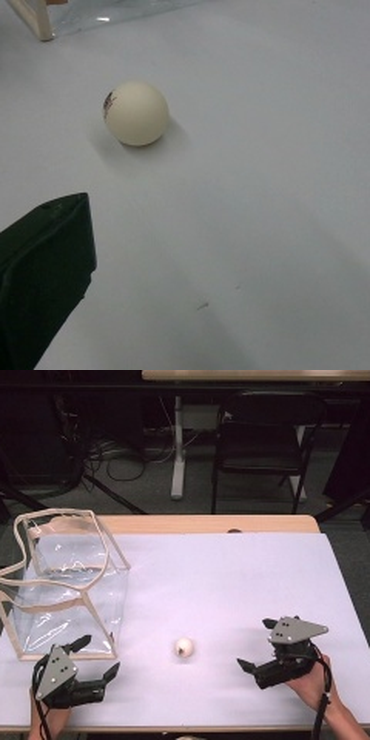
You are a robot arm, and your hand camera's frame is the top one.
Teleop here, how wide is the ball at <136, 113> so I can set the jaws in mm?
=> 38
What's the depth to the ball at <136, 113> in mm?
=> 193
